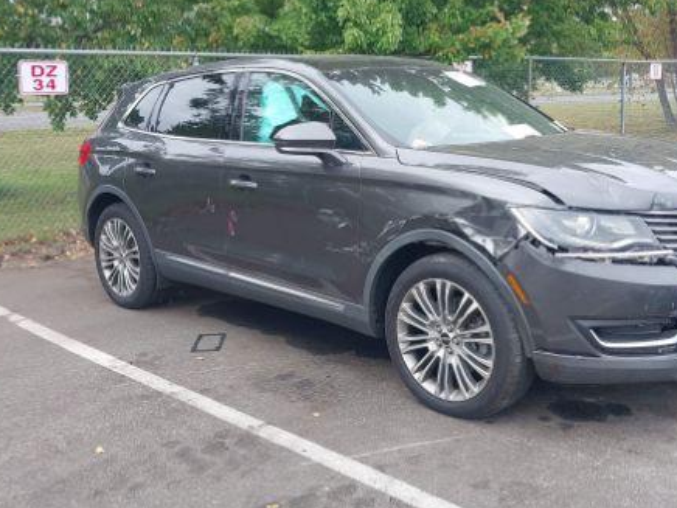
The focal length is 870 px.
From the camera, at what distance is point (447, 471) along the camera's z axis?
12.0 feet

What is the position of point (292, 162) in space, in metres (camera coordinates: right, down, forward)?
(-0.25, -0.51, 4.86)

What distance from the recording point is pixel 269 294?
16.8 feet

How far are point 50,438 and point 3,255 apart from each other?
181 inches

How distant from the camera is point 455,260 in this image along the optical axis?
13.3 ft

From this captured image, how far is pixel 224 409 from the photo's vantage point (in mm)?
4408

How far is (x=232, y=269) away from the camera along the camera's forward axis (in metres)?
5.38

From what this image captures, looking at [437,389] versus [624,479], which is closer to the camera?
[624,479]

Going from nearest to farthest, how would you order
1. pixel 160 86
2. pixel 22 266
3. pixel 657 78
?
pixel 160 86
pixel 22 266
pixel 657 78

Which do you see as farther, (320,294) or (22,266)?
(22,266)

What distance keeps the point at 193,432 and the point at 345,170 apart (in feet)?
4.99

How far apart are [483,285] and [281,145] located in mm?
1306

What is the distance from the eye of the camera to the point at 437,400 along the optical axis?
4225 mm

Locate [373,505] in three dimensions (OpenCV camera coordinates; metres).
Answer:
(0.14, 0.98, 3.41)

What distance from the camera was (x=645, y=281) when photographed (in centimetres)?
365

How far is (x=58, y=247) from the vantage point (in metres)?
8.59

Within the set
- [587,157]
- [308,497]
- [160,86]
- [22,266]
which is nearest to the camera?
[308,497]

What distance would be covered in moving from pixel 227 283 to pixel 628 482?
9.10 ft

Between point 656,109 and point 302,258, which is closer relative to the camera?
point 302,258

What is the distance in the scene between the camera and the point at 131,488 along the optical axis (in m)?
3.62

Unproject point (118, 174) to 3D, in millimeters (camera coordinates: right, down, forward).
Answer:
(-1539, -556, 6185)

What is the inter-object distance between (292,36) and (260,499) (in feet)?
26.3

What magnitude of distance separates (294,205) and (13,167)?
5.44 meters
